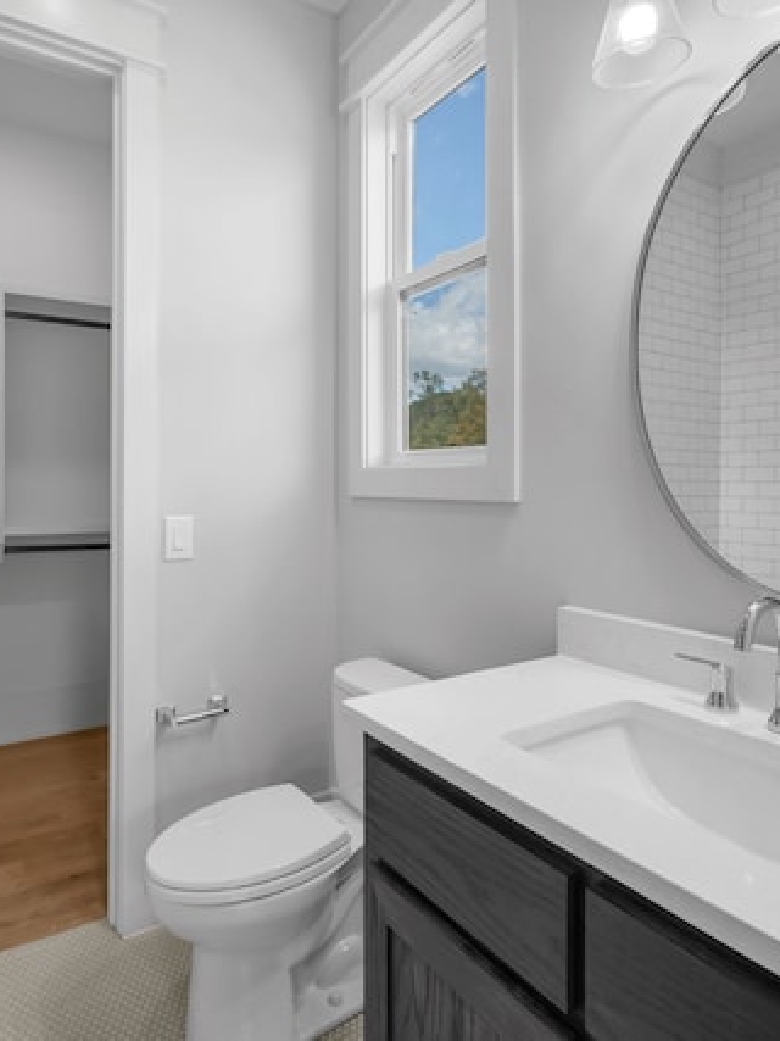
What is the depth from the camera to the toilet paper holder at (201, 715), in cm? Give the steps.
Opposite edges: (156, 720), (229, 704)
Real size parallel to the image plane ≈ 20.6 cm
Size in the image = sqrt((229 - 156)^2 + (720 - 704)^2) = 75 px
Focal length ≈ 680 px
Depth = focal length * real size / size in the image = 680 * 20.6 / 75 = 186.8 cm
